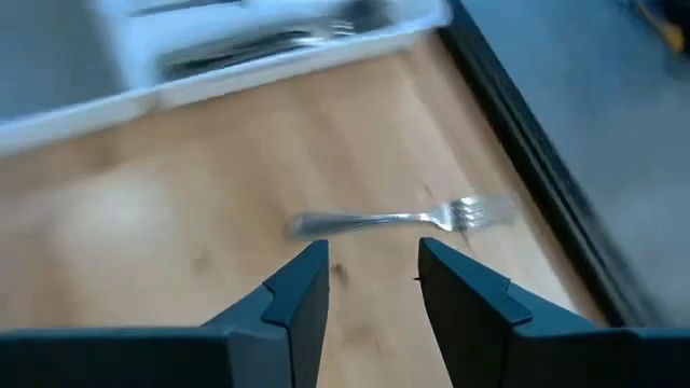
Is the spot at [635, 118] farther from the camera than the lone fork located at [399, 219]?
Yes

How far away does the spot at [176, 141] sit from the point where this was shot? Tell me briefly.
The spot at [176, 141] sits about 27.1 cm away.

In terms of depth, which comes first from the camera: the spot at [568, 267] or the spot at [193, 306]? Tell me briefly.
The spot at [193, 306] sits closer.

What is the true 3D distance from the lone fork located at [399, 219] to the spot at [176, 141]? Tell me briefly.
They're about 19.1 cm apart.

Give me the range from the camera to the spot at [336, 56]. Tell me briefly.
About 30.2 cm.

Say the depth of the spot at [68, 295]. Tell me briefly.
Looks like 22.6 cm.

At what distance from the camera does the spot at [534, 72] appear? Tell me briefly.
It's roughly 153.8 cm from the lens.

